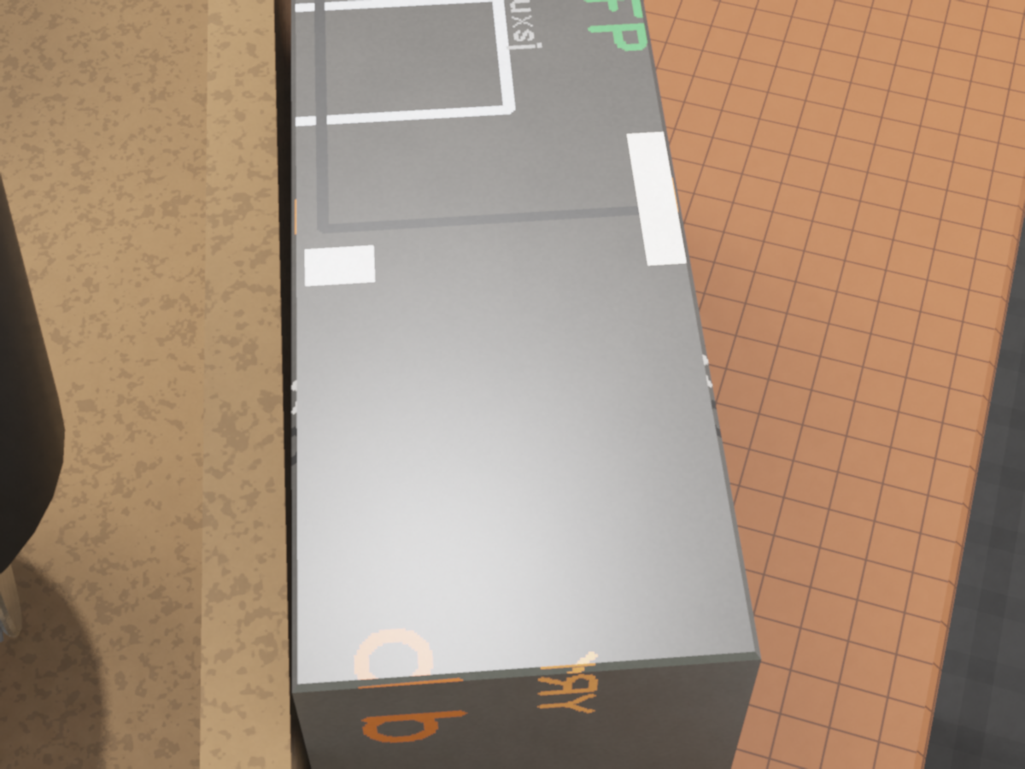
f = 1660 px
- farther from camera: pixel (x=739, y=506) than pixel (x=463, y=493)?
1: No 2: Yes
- 2
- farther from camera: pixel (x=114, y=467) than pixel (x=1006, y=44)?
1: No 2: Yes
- 1
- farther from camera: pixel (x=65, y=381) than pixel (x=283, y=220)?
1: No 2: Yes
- 2
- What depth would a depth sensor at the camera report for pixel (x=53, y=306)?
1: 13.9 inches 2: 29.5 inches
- 1
